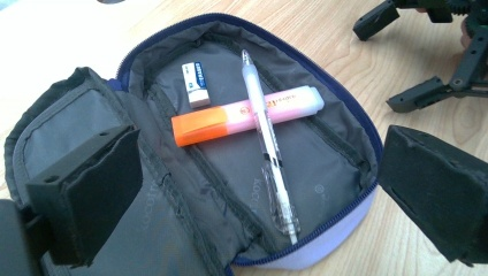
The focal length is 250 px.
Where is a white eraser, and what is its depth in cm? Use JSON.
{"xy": [196, 83], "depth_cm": 22.0}
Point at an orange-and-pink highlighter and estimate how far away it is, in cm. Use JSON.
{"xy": [212, 123], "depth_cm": 18.7}
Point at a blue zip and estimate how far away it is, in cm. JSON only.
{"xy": [205, 18], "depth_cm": 22.5}
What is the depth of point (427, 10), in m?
0.228
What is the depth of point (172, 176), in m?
0.165
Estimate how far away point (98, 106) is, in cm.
18.5
